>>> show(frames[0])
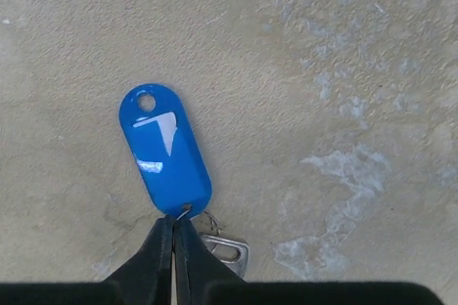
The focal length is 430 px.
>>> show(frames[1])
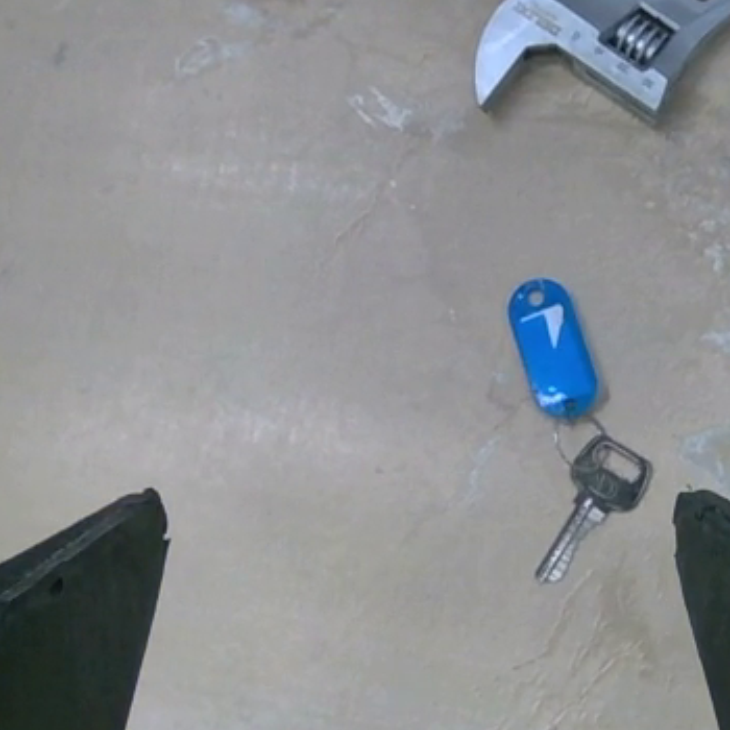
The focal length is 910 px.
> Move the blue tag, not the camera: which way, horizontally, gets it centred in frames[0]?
right
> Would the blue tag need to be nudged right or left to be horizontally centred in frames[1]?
left
